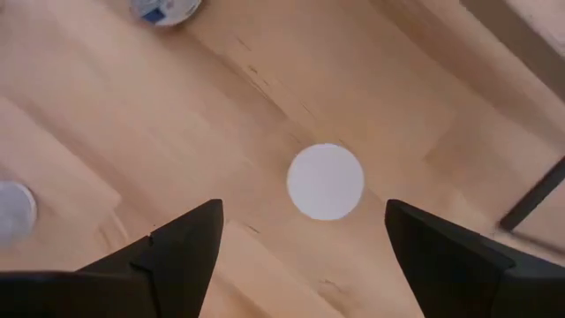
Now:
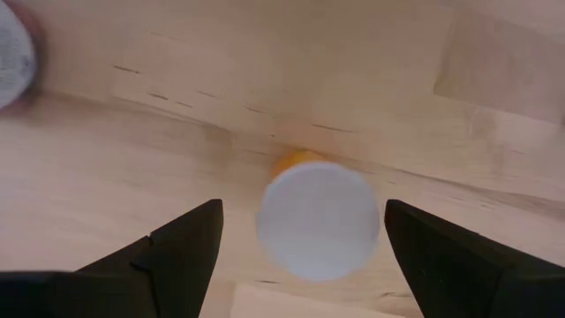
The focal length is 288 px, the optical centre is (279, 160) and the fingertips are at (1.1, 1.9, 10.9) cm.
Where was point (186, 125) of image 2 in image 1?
[259, 96]
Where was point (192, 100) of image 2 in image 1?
[271, 82]
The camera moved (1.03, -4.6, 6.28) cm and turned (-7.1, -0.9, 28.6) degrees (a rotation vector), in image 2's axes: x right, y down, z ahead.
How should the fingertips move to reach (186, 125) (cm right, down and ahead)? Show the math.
In image 1: (259, 96)
Lens distortion: small
Corrected for the turn = (259, 96) rotated by (7.1, 0.9, -28.6) degrees = (225, 76)
Parallax in y = 76 - 125 = -49 px
Pixels from centre = 76 - 160 = -84 px
Depth = (focal length * move down - pixels from centre * move ahead) / parallax = (288 * (-4.6) - (-84) * 6.28) / (-49) = (-1324.8 - (-527.52)) / (-49) = -797.28 / (-49) = 16.3 cm
Right of the camera = (x - centre x) * depth / focal length = (186 - 279) * 16.3 / 288 = -5.3 cm
Down from the camera = (y - centre y) * depth / focal length = (125 - 160) * 16.3 / 288 = -2.0 cm
Offset = (right, down, depth) - fingertips = (-5.3, -2.0, 16.3) - (1.1, 1.9, 10.9) = (-6.4, -3.9, 5.4) cm
Between the fingers? no
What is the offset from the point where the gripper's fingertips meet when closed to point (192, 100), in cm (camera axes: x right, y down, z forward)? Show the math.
In image 1: (271, 82)
Lens distortion: small
Corrected for the turn = (271, 82) rotated by (7.1, 0.9, -28.6) degrees = (228, 57)
Parallax in y = 57 - 100 = -43 px
Pixels from centre = 57 - 160 = -103 px
Depth = (focal length * move down - pixels from centre * move ahead) / parallax = (288 * (-4.6) - (-103) * 6.28) / (-43) = (-1324.8 - (-646.84)) / (-43) = -677.96 / (-43) = 15.8 cm
Right of the camera = (x - centre x) * depth / focal length = (192 - 279) * 15.8 / 288 = -4.8 cm
Down from the camera = (y - centre y) * depth / focal length = (100 - 160) * 15.8 / 288 = -3.3 cm
Offset = (right, down, depth) - fingertips = (-4.8, -3.3, 15.8) - (1.1, 1.9, 10.9) = (-5.9, -5.2, 4.9) cm
Between the fingers? no
